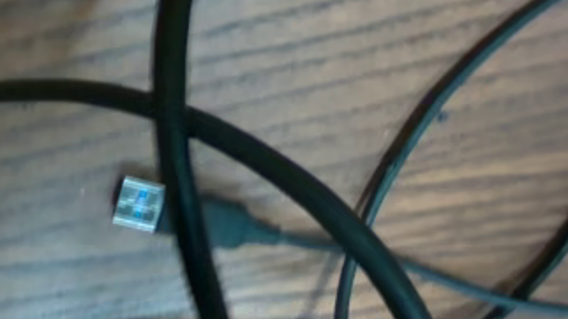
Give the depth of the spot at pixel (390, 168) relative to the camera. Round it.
Roughly 19 cm from the viewpoint.
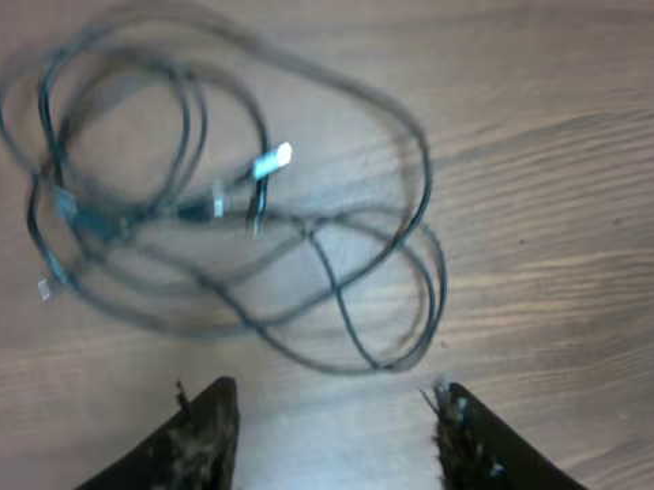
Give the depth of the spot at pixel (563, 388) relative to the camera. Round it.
Roughly 36 cm from the viewpoint.
